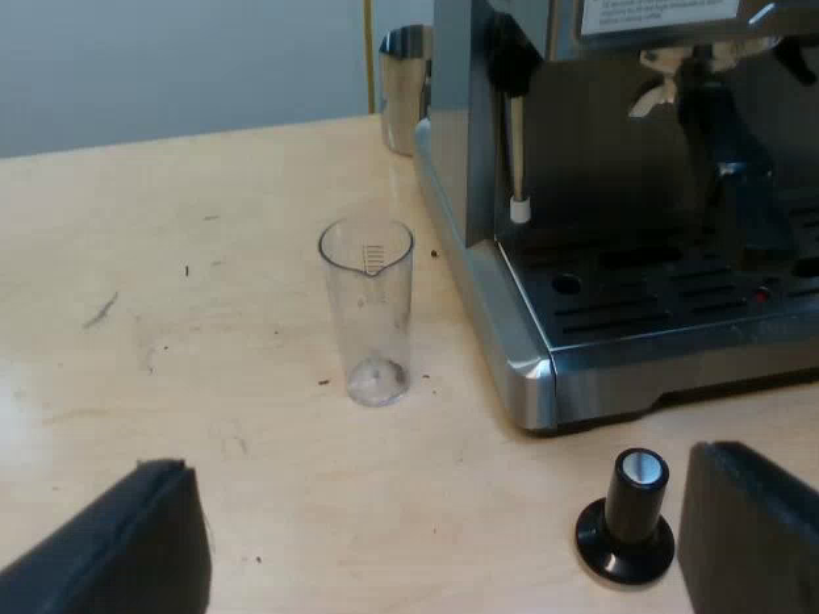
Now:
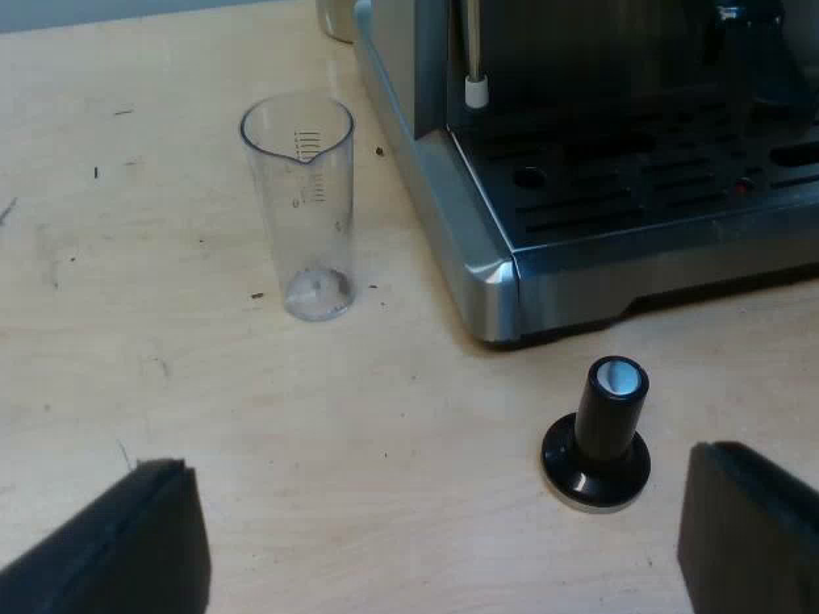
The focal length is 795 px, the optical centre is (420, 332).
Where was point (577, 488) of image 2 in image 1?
[608, 567]
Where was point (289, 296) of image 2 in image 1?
[352, 383]
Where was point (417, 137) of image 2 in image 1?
[468, 245]
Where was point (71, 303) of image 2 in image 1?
[164, 386]
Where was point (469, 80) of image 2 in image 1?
[514, 200]
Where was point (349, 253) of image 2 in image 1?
[405, 347]
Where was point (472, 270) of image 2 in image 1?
[514, 365]
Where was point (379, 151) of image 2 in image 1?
[433, 254]
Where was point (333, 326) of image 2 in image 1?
[390, 412]
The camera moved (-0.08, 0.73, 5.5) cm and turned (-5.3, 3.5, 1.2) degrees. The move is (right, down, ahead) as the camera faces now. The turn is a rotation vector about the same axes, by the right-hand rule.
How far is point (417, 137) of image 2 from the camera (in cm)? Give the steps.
In image 1: (468, 245)
Lens distortion: small
With the camera's turn undone = (468, 245) rotated by (5.3, -3.5, -1.2) degrees = (417, 169)
Parallax in y = 169 − 137 = 32 px
Pixels from centre = 169 − 332 = -163 px
Depth = (focal length × move down − pixels from centre × move ahead) / parallax = (795 × 0.73 − (-163) × 5.5) / 32 = (580.35 − (-896.5)) / 32 = 1476.85 / 32 = 46.2 cm
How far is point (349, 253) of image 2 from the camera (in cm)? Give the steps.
In image 1: (405, 347)
Lens distortion: small
With the camera's turn undone = (405, 347) rotated by (5.3, -3.5, -1.2) degrees = (356, 274)
Parallax in y = 274 − 253 = 21 px
Pixels from centre = 274 − 332 = -58 px
Depth = (focal length × move down − pixels from centre × move ahead) / parallax = (795 × 0.73 − (-58) × 5.5) / 21 = (580.35 − (-319)) / 21 = 899.35 / 21 = 42.8 cm
